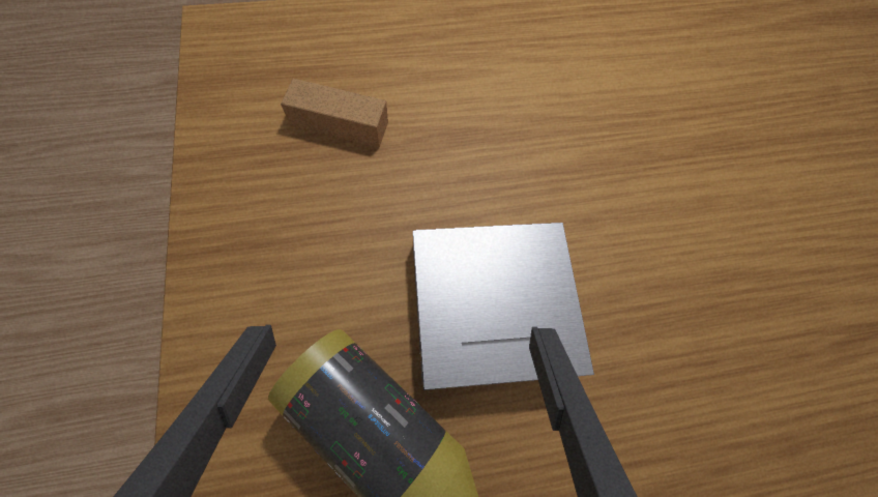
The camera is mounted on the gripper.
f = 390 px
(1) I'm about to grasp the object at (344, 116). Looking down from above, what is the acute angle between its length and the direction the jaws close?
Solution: 13°
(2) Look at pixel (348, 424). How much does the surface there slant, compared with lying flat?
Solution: 6°
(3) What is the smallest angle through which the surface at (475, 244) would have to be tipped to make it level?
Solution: 0°
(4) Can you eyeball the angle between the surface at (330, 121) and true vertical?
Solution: 1°
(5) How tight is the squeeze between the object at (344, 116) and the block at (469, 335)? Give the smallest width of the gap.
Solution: 10.9 centimeters
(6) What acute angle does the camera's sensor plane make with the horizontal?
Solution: 20°
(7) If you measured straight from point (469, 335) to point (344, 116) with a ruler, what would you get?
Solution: 22.8 centimeters
